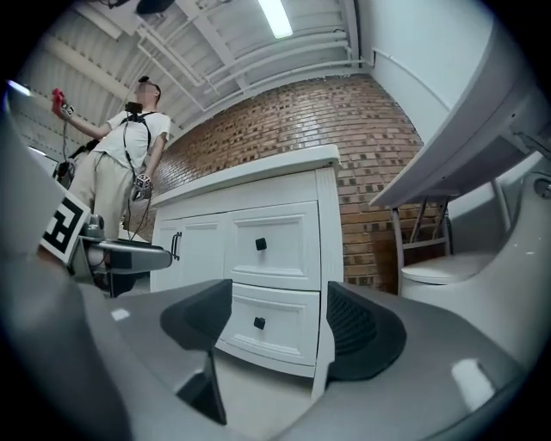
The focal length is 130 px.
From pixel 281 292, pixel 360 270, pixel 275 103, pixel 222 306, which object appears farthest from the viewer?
pixel 275 103

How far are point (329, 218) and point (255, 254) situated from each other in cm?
21.6

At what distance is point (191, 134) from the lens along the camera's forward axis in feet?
6.012

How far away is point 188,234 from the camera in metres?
0.480

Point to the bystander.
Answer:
[120,163]

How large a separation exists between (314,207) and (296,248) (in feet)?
0.364

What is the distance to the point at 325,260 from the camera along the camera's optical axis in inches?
10.93

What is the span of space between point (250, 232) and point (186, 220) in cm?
34.9

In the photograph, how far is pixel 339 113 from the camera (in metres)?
0.837

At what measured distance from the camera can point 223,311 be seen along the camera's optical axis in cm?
7.3

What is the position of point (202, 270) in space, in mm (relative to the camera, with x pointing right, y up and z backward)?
(-260, -182, -410)

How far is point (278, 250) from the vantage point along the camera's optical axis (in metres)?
0.328

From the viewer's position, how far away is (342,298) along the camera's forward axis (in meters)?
0.067

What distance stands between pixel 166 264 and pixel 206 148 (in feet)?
5.917

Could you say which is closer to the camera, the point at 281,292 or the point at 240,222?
the point at 281,292

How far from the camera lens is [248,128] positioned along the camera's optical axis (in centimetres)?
120.2

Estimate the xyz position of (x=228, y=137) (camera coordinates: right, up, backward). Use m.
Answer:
(-0.542, 0.934, -1.304)
